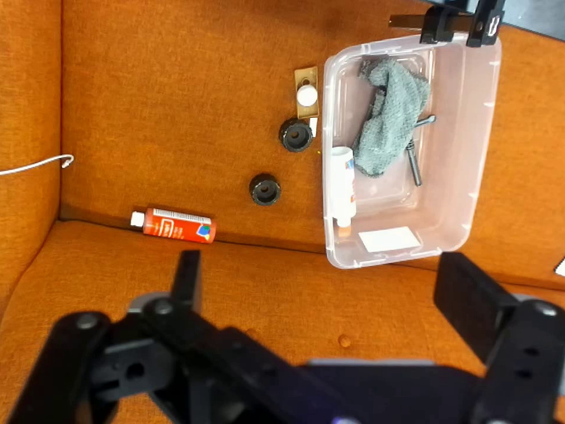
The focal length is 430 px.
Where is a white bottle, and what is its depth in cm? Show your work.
Pixel: (342, 153)
Edges: (340, 146), (343, 226)
Size in the image = sqrt((343 - 340)^2 + (226 - 146)^2) = 80 px
Actual size ≈ 15.0 cm
Distance from the camera = focal length * actual size / size in the image = 430 * 15.0 / 80 = 80.6 cm
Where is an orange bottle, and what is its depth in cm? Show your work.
Pixel: (166, 224)
Edges: (131, 217), (215, 232)
Size in the image = sqrt((215 - 131)^2 + (232 - 217)^2) = 85 px
Actual size ≈ 17.5 cm
Distance from the camera = focal length * actual size / size in the image = 430 * 17.5 / 85 = 88.5 cm
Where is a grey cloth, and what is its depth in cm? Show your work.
Pixel: (402, 96)
Edges: (387, 167), (396, 61)
Size in the image = sqrt((396 - 387)^2 + (167 - 61)^2) = 106 px
Actual size ≈ 19.6 cm
Distance from the camera = focal length * actual size / size in the image = 430 * 19.6 / 106 = 79.5 cm
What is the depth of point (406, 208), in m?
0.875
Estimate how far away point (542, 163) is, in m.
0.891
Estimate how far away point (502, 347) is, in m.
0.094
